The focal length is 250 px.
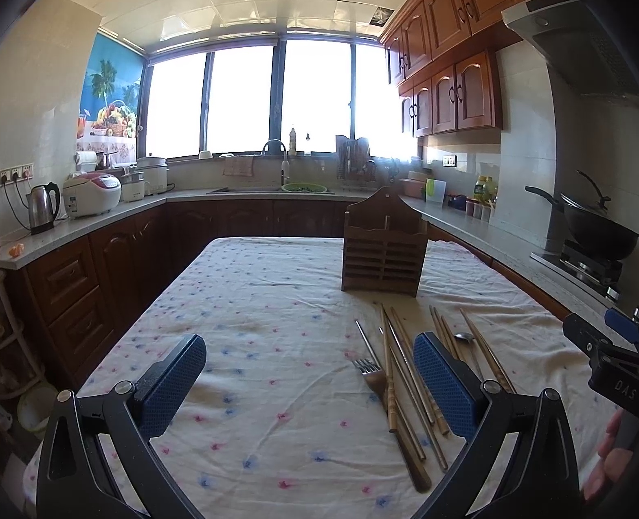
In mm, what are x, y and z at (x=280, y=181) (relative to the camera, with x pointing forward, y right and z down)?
(1887, -299, -609)

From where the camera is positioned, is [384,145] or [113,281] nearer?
[113,281]

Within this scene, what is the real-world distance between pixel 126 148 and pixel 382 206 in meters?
2.32

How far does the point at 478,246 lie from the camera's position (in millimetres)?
673

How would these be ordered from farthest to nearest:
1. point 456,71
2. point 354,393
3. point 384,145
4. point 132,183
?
point 384,145
point 132,183
point 456,71
point 354,393

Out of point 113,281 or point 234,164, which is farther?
point 234,164

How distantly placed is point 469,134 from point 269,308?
1404 millimetres

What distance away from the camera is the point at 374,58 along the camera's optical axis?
1735 millimetres

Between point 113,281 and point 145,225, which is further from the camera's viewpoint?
point 145,225

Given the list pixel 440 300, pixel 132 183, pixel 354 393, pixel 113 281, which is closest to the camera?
pixel 354 393

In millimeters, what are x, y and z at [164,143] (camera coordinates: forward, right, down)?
(1854, -1439, -1103)

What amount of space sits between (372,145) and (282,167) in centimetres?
85.3

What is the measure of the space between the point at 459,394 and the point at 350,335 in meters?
0.27

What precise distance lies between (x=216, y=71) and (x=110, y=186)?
1597mm

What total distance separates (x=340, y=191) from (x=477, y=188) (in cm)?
89.6

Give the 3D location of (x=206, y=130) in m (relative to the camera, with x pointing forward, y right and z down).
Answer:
(1.881, -0.998, -1.162)

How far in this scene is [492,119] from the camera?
79.3 centimetres

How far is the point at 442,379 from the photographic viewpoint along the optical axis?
7.7cm

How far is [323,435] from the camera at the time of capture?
179 mm

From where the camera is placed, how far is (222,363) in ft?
0.83

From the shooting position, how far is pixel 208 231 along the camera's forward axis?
1.46 metres

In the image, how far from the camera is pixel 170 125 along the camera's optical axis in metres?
1.80

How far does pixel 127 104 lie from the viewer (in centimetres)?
140.1
